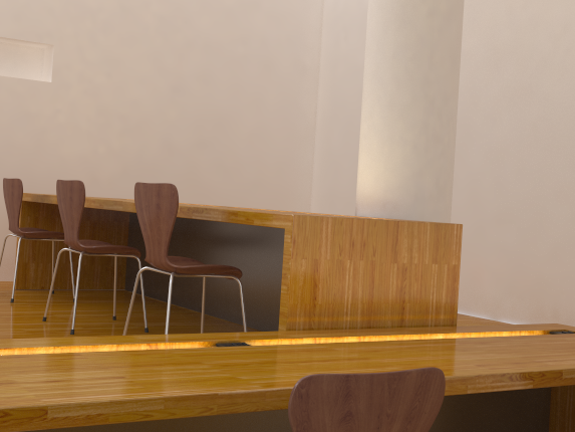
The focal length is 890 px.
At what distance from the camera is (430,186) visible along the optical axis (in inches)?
150

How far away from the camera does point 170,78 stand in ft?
21.8

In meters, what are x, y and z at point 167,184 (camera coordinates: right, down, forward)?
(-0.44, -0.12, 3.24)

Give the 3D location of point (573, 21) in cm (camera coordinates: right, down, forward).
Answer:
(167, -113, 516)

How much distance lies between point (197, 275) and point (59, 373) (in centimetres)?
145

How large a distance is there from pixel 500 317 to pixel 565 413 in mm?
2067

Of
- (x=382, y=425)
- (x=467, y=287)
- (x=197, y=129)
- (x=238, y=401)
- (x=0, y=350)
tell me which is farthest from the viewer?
(x=197, y=129)

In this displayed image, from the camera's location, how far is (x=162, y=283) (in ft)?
18.0

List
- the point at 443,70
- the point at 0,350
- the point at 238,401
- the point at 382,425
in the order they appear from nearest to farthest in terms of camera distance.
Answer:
1. the point at 382,425
2. the point at 238,401
3. the point at 0,350
4. the point at 443,70

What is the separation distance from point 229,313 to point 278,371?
101 inches

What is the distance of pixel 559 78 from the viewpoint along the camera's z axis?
17.1 feet

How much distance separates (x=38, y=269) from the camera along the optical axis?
18.5 feet

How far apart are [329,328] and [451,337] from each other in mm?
434

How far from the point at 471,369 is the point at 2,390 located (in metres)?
1.23

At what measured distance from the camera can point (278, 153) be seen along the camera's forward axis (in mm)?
7177

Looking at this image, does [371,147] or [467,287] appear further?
[467,287]

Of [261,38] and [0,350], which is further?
[261,38]

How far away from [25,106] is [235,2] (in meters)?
1.86

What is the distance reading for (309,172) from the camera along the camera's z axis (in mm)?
7348

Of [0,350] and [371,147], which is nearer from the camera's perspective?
[0,350]

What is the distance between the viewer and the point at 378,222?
10.3 feet

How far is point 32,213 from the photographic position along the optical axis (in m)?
5.61

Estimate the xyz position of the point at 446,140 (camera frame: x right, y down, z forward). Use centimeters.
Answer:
(69, -33, 385)
